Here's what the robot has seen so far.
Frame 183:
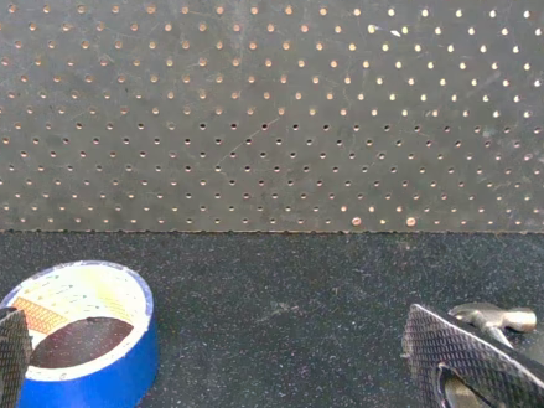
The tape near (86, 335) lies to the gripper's left.
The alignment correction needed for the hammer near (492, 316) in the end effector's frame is nineteen centimetres right and thirteen centimetres down.
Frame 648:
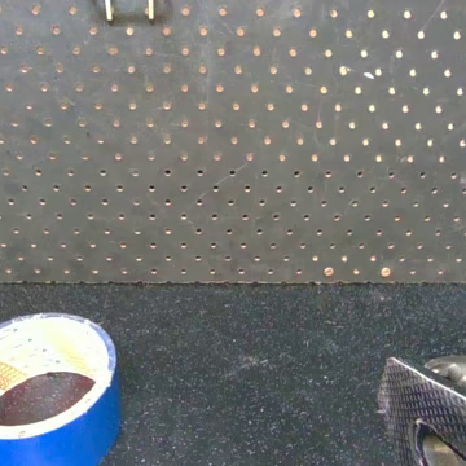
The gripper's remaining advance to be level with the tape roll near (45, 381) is thirteen centimetres.
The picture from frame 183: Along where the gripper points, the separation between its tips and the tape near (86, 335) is thirteen centimetres.
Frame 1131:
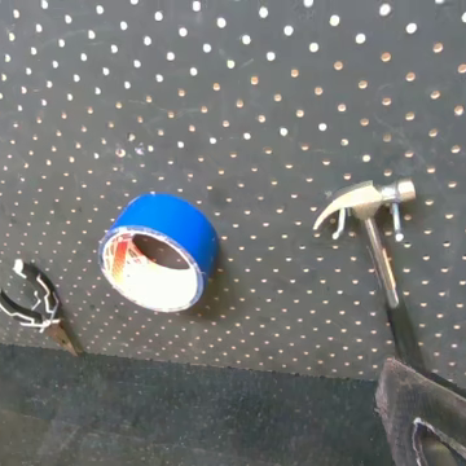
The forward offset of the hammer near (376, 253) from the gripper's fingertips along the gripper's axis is twenty centimetres.
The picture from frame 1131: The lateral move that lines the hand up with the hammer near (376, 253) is fourteen centimetres right.
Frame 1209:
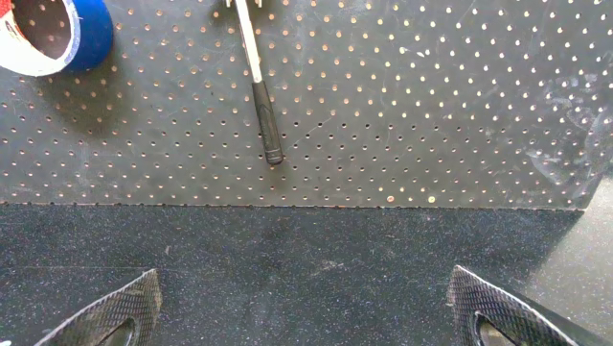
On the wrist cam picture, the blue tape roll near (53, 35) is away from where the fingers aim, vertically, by five centimetres up.
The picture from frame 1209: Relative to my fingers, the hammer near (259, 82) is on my left.
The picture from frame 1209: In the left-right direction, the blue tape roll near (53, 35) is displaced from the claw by twenty-four centimetres left.
